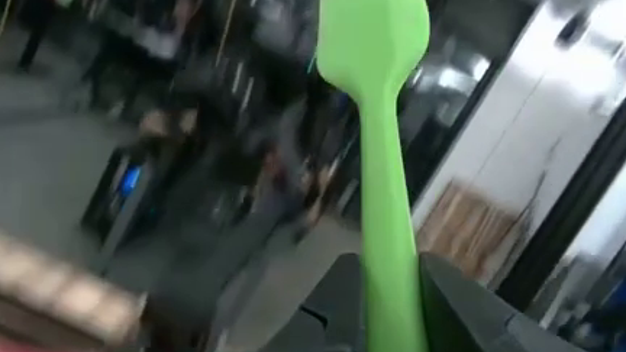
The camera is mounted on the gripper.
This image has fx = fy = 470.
depth of the surface at (92, 180)
Tell me briefly. Answer: About 3.12 metres.
I'd like to know which is nearer the camera: the surface at (545, 346) or the surface at (120, 251). Answer in a sentence. Answer: The surface at (545, 346) is the nearer one.
Which is further into the scene, the surface at (602, 236) or the surface at (467, 64)? Answer in a sentence. Answer: The farther one is the surface at (467, 64).
For the log: distance between the surface at (467, 64) and the surface at (619, 10)? Tell me briefly. Answer: About 1.38 metres apart.
What is the depth value of the surface at (552, 55)? Answer in a sentence. Answer: It's 4.35 metres away.
Where along the depth axis is the surface at (619, 10), counting from the camera? Answer in a sentence. Answer: It's about 3.58 metres away.
